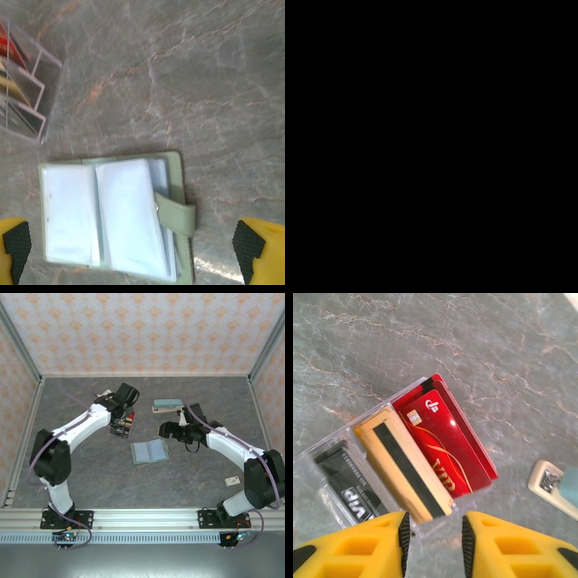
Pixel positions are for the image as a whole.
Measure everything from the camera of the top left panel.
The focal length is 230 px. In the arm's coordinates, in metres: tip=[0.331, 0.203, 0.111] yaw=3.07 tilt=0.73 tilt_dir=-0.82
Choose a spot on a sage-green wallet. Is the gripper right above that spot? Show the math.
Sage-green wallet: pixel (117, 217)
Going straight down, the gripper lands at: (201, 190)
Offset right in the image ~ -0.066 m
Offset up in the image ~ -0.027 m
Image right, in the arm's axes = (cos(yaw), sin(yaw)) = (cos(3.07), sin(3.07)) = (-0.997, 0.072)
Image up, in the arm's axes = (-sin(yaw), cos(yaw)) = (-0.072, -0.997)
Move = offset right * image right + offset up * image up = -0.066 * (-0.997, 0.072) + (-0.027) * (-0.072, -0.997) = (0.068, 0.022) m
Goal = tip + move = (0.331, 0.203) + (0.068, 0.022) = (0.399, 0.225) m
Distance to move = sqrt(0.068**2 + 0.022**2) = 0.071 m
Lined up (within 0.02 m)? 0.071 >= 0.02, so no
